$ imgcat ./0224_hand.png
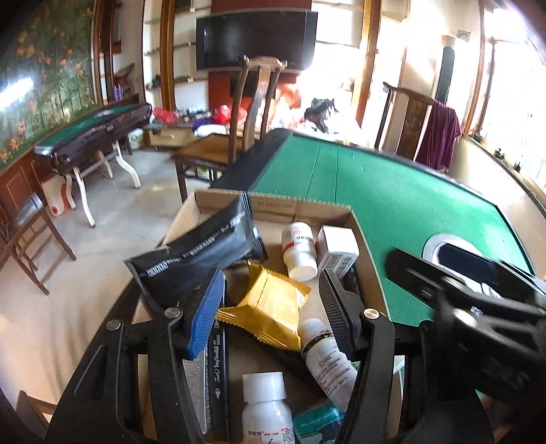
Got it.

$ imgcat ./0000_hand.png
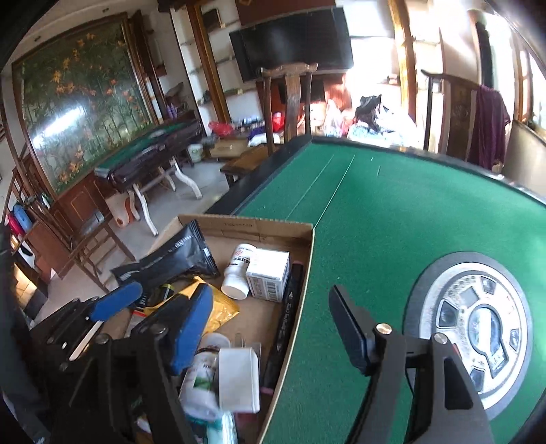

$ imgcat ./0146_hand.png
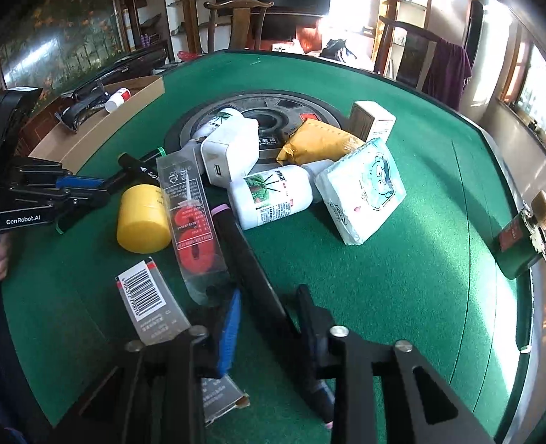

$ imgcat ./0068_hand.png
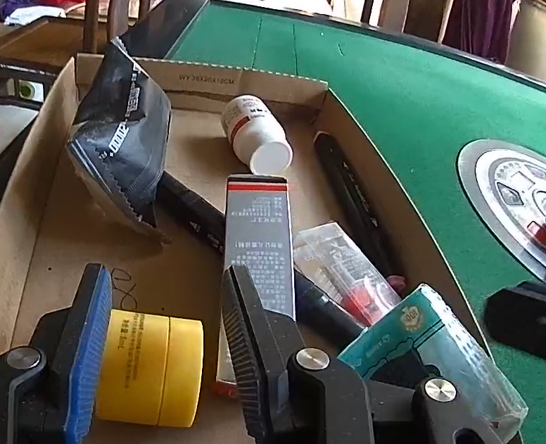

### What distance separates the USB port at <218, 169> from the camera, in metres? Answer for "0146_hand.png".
The camera is separated from the USB port at <218, 169> by 0.160 m.

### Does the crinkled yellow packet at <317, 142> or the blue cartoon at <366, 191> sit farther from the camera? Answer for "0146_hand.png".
Of the crinkled yellow packet at <317, 142> and the blue cartoon at <366, 191>, the one sitting further away is the crinkled yellow packet.

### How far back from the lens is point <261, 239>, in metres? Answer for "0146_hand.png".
Point <261, 239> is at a depth of 0.149 m.

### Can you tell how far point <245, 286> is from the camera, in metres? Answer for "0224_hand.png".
The estimated depth of point <245, 286> from the camera is 0.193 m.

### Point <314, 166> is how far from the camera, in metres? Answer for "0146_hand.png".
The camera sees point <314, 166> at a depth of 0.152 m.

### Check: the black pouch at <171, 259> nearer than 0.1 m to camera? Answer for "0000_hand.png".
no

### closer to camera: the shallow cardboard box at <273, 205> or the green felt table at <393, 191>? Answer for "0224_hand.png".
Looking at the shallow cardboard box at <273, 205> and the green felt table at <393, 191>, the camera sits closer to the shallow cardboard box.

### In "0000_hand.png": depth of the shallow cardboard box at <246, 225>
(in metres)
The shallow cardboard box at <246, 225> has a depth from the camera of 0.266 m.

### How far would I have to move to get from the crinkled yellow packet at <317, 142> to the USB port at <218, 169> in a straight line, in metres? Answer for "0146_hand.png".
The crinkled yellow packet at <317, 142> and the USB port at <218, 169> sit about 0.087 m from each other.

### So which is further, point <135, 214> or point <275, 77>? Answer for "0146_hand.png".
Of point <135, 214> and point <275, 77>, the camera is farther from point <275, 77>.

